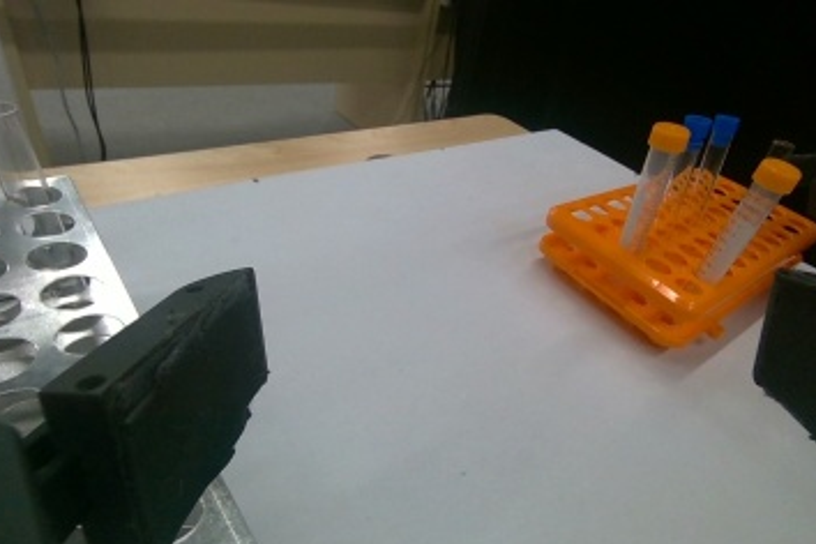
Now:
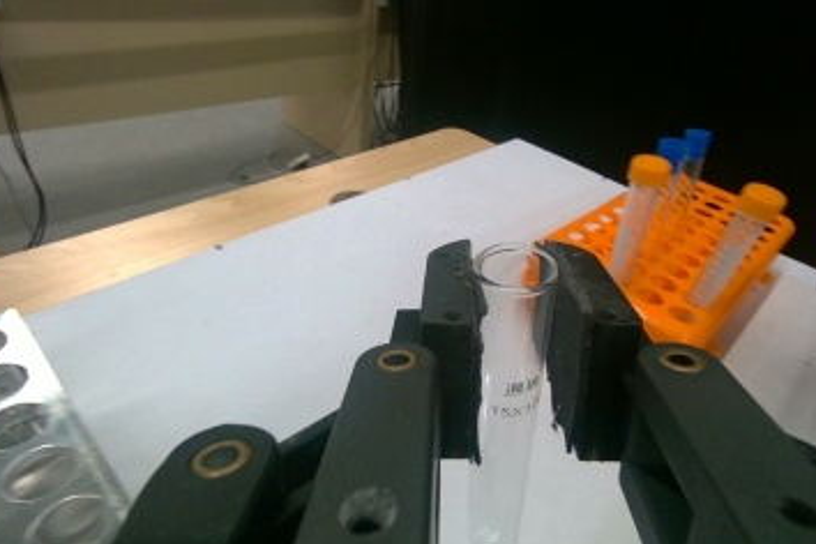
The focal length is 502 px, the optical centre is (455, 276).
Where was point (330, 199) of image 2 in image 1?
[366, 158]
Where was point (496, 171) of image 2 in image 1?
[529, 154]
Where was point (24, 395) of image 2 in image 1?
[68, 237]
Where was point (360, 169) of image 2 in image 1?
[399, 138]
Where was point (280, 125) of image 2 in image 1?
[332, 113]
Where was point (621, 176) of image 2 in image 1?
hidden
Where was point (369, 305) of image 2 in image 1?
[384, 245]
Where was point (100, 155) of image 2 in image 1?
[162, 122]
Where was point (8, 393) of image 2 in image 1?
[55, 233]
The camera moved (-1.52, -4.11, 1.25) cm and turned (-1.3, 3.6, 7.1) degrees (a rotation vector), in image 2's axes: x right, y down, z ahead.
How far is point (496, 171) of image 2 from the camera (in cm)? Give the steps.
In image 1: (529, 154)
Lens distortion: small
Corrected for the turn = (529, 154) rotated by (1.3, -3.6, -7.1) degrees = (481, 136)
Disparity in y = 136 - 171 = -35 px
Pixels from centre = 136 - 276 = -140 px
Depth = (focal length × move down - pixels from centre × move ahead) / disparity = (502 × (-4.11) - (-140) × 1.25) / (-35) = (-2063.22 - (-175)) / (-35) = -1888.22 / (-35) = 53.9 cm
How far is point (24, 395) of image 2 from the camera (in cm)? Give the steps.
In image 1: (68, 237)
Lens distortion: small
Corrected for the turn = (68, 237) rotated by (1.3, -3.6, -7.1) degrees = (12, 276)
Disparity in y = 276 - 395 = -119 px
Pixels from centre = 276 - 276 = 0 px
Depth = (focal length × move down - pixels from centre × move ahead) / disparity = (502 × (-4.11) - 0 × 1.25) / (-119) = (-2063.22 - 0) / (-119) = -2063.22 / (-119) = 17.3 cm
